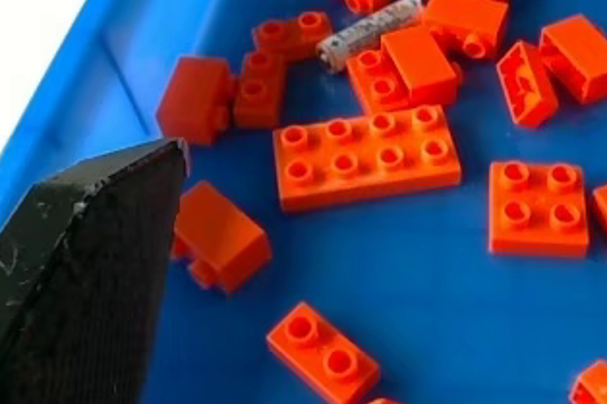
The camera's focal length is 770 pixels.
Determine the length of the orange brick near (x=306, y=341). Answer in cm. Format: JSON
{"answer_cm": 3.0}
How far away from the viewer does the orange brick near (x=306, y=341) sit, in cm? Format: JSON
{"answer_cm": 20.8}
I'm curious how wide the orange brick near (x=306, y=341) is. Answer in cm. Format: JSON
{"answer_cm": 1.5}
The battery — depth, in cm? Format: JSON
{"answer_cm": 29.6}
